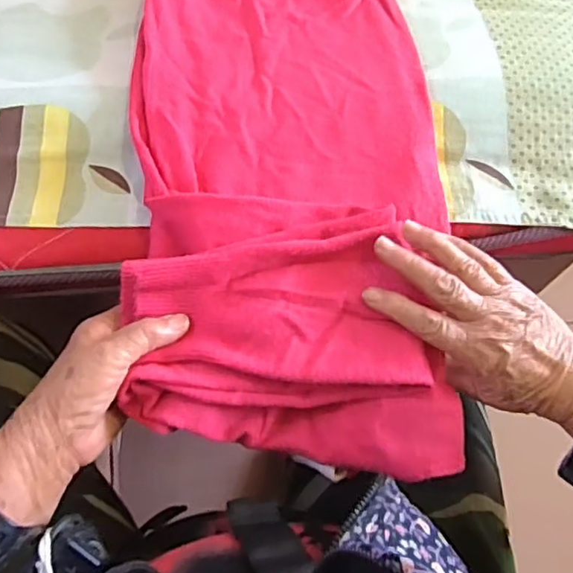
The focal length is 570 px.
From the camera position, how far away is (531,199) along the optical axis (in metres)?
0.467

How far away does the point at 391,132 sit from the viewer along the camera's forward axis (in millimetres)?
463

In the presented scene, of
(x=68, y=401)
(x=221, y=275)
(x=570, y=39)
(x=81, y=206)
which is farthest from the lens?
(x=570, y=39)

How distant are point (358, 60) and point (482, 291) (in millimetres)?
234

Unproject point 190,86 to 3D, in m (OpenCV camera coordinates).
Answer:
(-0.082, -0.172, 0.470)

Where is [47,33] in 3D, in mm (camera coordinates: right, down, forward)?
(-224, -238, 510)

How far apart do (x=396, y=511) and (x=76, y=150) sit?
0.360 m

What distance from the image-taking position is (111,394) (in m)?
0.384

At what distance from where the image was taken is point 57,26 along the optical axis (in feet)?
1.691

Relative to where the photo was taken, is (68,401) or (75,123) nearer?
(68,401)

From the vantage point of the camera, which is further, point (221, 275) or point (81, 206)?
point (81, 206)

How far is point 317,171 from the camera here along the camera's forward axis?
45.7cm

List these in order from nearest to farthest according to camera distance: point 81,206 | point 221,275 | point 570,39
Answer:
point 221,275 < point 81,206 < point 570,39

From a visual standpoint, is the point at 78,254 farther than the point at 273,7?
No

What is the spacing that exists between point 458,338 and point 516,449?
1.005 feet

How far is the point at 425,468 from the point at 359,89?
11.88 inches

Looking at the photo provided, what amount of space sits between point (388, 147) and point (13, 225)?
306mm

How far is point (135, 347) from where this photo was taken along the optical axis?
1.269ft

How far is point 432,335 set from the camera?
1.306ft

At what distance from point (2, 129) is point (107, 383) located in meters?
0.248

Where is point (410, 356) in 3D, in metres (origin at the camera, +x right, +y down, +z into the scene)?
(0.085, 0.044, 0.400)

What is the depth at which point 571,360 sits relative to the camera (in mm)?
399

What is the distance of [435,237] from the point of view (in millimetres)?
403
